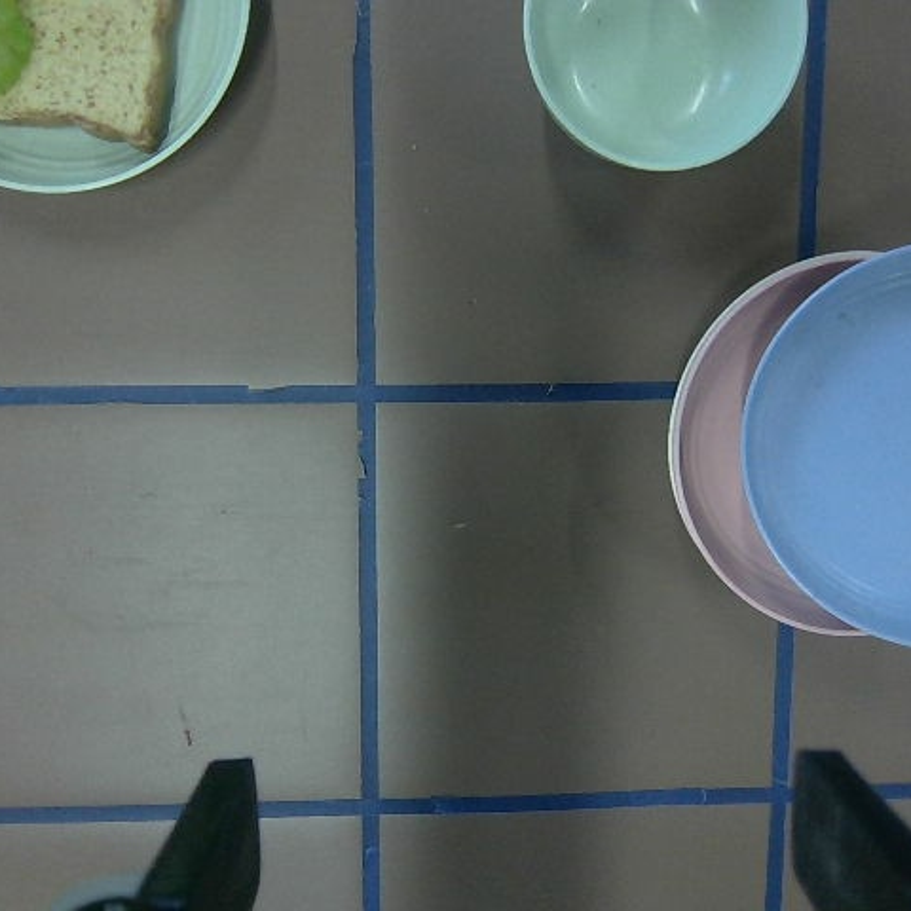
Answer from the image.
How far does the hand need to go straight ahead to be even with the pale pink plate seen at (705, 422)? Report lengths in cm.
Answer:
32.7
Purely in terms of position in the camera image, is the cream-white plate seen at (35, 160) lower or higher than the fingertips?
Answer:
higher
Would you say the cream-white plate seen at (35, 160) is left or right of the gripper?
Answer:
left
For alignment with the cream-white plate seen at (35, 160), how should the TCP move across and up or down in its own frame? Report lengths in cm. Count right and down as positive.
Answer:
-22.6, -17.9
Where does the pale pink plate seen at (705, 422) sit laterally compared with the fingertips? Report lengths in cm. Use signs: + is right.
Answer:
+12.6
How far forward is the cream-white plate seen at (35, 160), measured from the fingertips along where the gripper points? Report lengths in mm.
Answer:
310
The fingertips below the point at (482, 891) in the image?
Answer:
no
